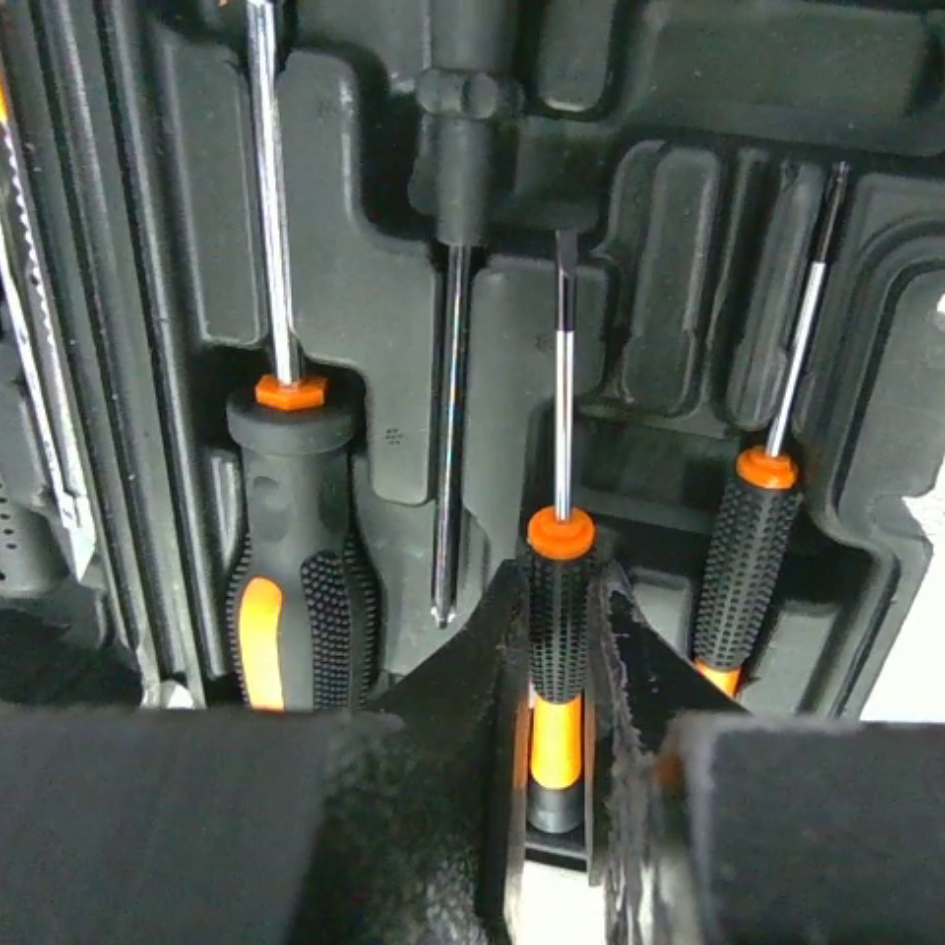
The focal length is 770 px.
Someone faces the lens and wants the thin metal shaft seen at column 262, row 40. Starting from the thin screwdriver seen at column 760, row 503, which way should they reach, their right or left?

right

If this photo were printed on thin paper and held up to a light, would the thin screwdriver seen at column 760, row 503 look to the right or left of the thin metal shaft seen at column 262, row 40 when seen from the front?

right

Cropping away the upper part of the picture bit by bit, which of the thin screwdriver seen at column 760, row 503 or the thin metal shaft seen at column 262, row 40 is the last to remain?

the thin screwdriver

